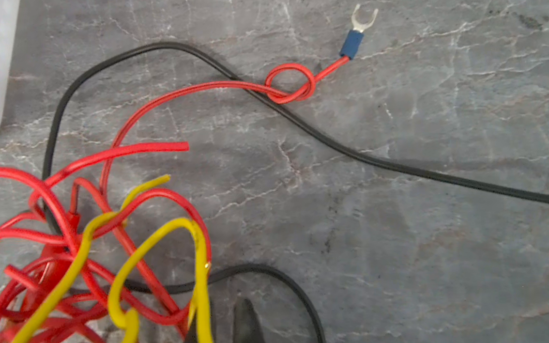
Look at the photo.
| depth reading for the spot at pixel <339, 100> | 0.16 metres. |
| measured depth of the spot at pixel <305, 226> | 0.15 metres. |
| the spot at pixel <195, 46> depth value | 0.15 metres. |
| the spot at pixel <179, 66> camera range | 0.15 metres. |
